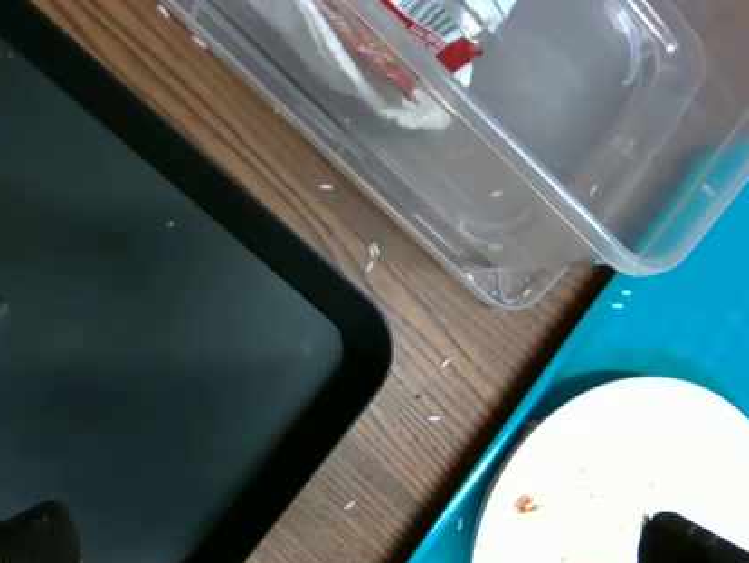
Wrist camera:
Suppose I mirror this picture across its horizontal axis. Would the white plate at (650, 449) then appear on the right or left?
right
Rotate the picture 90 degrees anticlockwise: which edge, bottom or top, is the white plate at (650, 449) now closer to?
top
